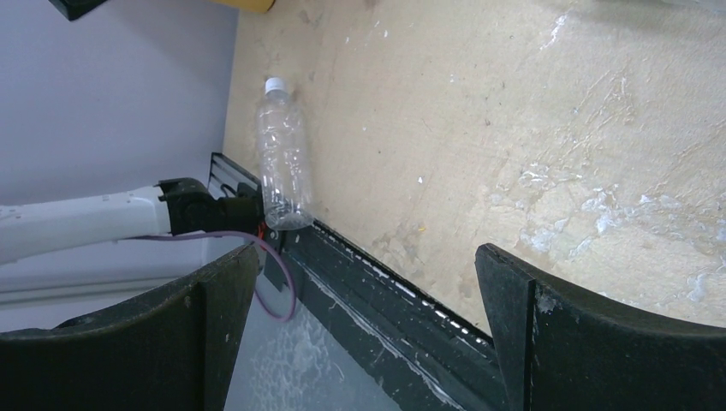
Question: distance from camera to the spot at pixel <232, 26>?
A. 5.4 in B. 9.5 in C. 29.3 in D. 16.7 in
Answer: C. 29.3 in

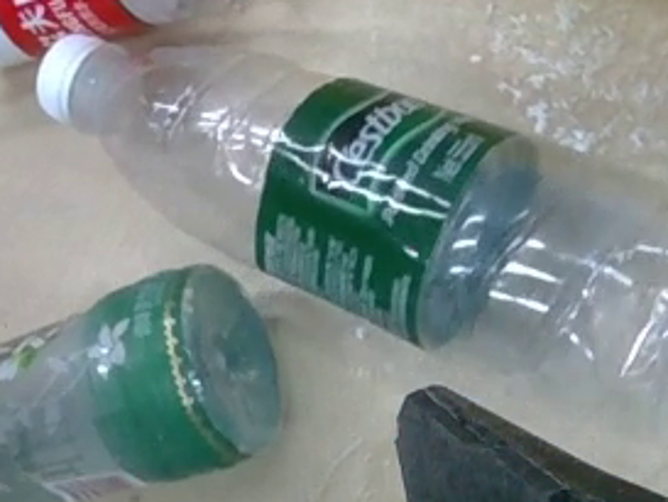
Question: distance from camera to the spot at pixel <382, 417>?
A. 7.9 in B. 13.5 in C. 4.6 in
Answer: B. 13.5 in

